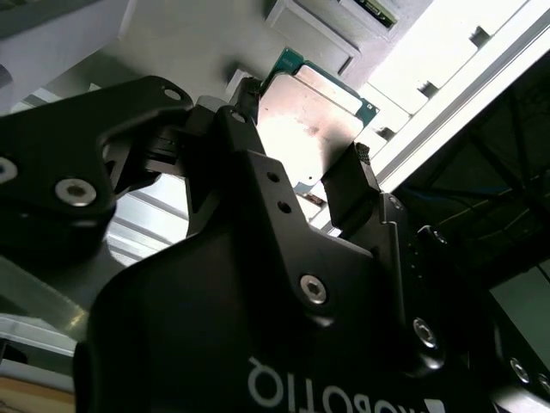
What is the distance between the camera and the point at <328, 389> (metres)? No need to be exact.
0.06 m.
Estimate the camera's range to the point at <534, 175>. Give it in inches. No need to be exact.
48 in.
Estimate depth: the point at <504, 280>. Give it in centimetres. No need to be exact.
110 cm.
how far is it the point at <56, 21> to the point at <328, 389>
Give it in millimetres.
149 mm.
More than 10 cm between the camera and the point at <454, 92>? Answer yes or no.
Yes.
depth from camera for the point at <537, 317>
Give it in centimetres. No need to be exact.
104 cm.
